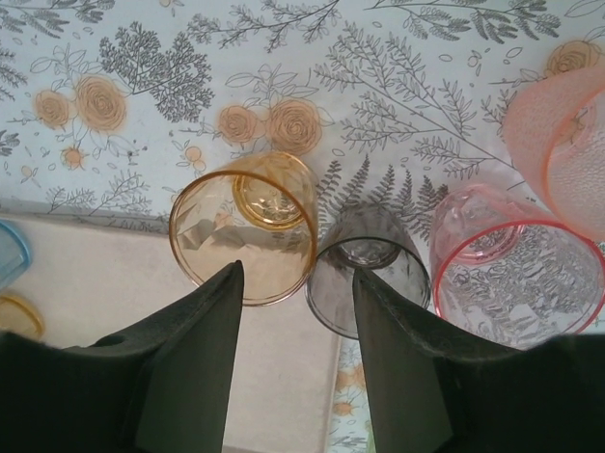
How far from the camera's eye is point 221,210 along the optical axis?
0.992 feet

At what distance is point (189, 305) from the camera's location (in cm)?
9.9

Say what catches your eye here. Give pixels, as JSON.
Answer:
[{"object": "pink glass", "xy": [518, 268]}, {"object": "orange glass", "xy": [243, 227]}, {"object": "grey glass", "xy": [370, 226]}]

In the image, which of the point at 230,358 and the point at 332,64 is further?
the point at 332,64

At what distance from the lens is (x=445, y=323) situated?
0.089 meters

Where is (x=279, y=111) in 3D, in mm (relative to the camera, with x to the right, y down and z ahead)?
(-16, -80, 264)

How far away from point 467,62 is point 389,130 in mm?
62

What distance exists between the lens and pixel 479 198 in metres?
0.256

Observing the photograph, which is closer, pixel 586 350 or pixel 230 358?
pixel 586 350

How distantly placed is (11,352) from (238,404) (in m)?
0.398

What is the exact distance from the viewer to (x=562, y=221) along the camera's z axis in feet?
0.568

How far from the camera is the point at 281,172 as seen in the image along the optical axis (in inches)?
8.40

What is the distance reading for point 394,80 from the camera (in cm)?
24.4

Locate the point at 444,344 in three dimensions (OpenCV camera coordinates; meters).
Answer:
(0.027, 0.022, 0.072)

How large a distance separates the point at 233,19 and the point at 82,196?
192 mm

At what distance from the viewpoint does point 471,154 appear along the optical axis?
25.6 cm

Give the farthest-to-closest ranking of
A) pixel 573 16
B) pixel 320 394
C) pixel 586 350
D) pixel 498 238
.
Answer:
pixel 320 394, pixel 498 238, pixel 573 16, pixel 586 350

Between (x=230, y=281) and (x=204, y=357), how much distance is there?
0.113 feet
